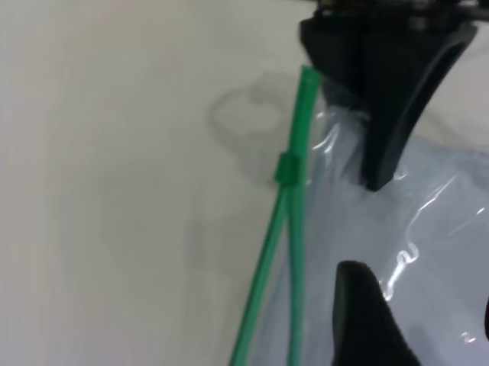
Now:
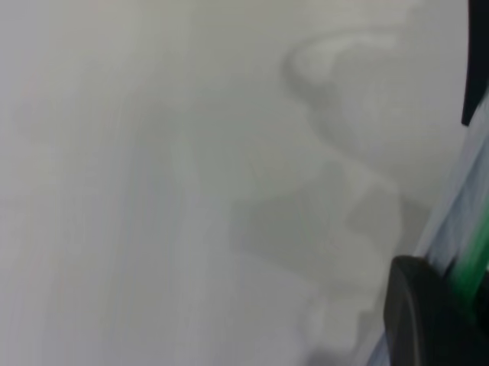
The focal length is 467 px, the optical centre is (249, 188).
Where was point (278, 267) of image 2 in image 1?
[201, 331]
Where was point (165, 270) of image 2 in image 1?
[90, 351]
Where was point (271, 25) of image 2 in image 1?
[175, 102]
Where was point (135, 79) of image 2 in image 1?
[48, 164]
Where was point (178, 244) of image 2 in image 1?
[102, 323]
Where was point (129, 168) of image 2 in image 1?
[47, 252]
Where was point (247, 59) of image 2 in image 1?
[155, 134]
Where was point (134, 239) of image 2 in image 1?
[57, 323]
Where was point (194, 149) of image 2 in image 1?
[111, 226]
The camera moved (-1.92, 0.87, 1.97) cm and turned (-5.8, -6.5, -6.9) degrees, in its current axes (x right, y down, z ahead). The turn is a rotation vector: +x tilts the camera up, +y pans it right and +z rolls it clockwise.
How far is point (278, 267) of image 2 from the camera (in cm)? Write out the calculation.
Match in image 1: (201, 331)
Lens distortion: small
Corrected for the turn = (201, 331) rotated by (5.8, 6.5, 6.9) degrees = (241, 277)
Parallax in x = 241 - 278 = -37 px
Pixels from centre = 241 - 249 = -8 px
Depth = (focal length × move right - pixels from centre × move ahead) / parallax = (467 × (-1.92) - (-8) × 1.97) / (-37) = (-896.64 - (-15.76)) / (-37) = -880.88 / (-37) = 23.8 cm
